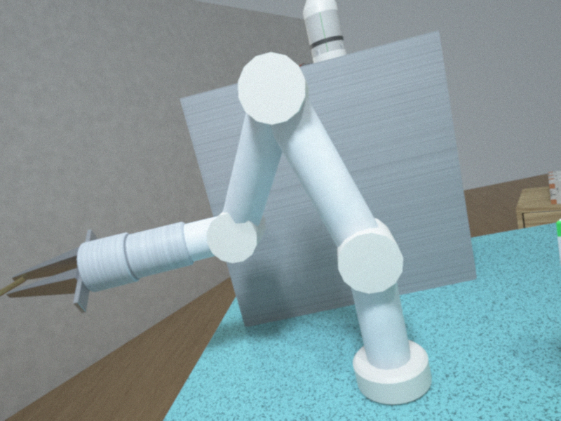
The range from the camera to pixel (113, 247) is 50cm.
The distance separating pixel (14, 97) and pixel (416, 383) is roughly 270cm.
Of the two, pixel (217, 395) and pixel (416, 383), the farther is pixel (217, 395).
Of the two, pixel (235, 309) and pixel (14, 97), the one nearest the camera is pixel (235, 309).
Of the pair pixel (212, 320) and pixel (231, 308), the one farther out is pixel (212, 320).
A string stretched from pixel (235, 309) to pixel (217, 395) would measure 27cm.
